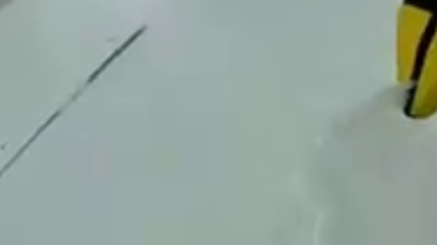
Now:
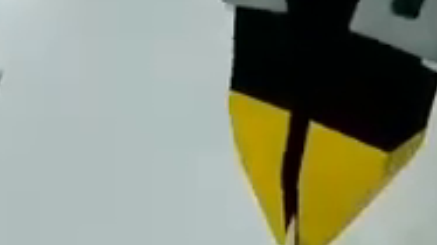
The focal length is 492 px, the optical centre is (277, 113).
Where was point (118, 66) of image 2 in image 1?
[259, 49]
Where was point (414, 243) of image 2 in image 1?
out of view
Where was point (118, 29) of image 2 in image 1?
[266, 22]
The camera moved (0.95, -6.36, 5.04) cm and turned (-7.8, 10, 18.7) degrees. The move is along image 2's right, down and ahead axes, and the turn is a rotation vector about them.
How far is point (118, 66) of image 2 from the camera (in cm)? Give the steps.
Same point in image 1: (259, 49)
Lens distortion: too large to triangulate
Depth by eye ≈ 40.8 cm
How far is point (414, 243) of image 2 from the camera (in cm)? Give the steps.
Same point in image 1: out of view, so can't triangulate
Depth by eye ≈ 22.6 cm
